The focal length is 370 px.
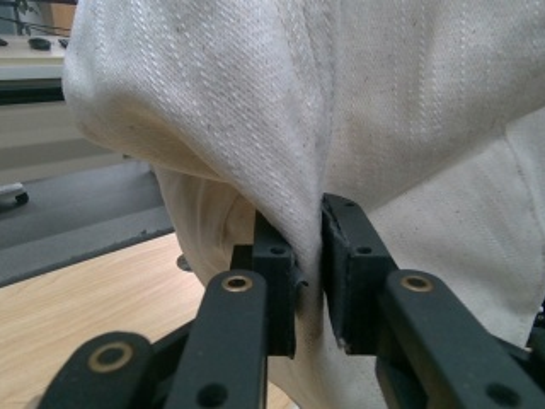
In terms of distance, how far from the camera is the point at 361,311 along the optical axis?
3.10 inches

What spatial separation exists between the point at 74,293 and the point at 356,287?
472mm

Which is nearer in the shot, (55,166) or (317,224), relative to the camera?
(317,224)

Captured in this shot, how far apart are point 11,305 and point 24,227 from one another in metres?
1.414

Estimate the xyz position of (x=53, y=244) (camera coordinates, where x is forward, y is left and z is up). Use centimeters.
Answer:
(152.6, 91.8, -16.8)

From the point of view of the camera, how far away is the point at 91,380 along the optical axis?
1.98 inches

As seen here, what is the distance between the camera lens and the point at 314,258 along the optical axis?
0.298ft

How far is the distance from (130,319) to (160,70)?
1.359 feet

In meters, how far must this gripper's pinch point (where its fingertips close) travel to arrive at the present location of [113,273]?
0.452

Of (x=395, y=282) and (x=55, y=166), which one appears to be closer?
(x=395, y=282)

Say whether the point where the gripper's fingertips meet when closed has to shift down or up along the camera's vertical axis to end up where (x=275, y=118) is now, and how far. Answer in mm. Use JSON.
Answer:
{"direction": "up", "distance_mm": 27}

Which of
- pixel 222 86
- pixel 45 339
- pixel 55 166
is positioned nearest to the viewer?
pixel 222 86

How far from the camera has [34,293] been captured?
0.448m

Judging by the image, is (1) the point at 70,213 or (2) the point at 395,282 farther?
(1) the point at 70,213

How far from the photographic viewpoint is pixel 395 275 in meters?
0.073

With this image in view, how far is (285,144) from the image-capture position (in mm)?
86

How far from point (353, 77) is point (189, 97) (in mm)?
57

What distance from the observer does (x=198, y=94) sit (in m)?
0.081

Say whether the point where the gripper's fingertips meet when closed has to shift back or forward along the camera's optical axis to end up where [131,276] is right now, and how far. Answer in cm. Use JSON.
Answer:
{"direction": "forward", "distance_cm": 38.3}

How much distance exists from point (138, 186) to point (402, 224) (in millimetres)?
2063

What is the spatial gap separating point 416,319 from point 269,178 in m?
0.043

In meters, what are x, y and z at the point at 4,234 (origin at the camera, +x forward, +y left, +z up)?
(1.549, 1.147, -0.127)

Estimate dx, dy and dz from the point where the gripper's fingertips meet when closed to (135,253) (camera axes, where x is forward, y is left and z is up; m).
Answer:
(0.426, 0.209, -0.064)

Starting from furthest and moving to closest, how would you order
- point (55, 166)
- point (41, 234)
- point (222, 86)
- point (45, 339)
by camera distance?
1. point (41, 234)
2. point (55, 166)
3. point (45, 339)
4. point (222, 86)

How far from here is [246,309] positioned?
63 millimetres

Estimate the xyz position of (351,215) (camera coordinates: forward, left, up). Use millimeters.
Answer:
(94, -20, -3)

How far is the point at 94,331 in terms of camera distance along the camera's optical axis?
1.344 ft
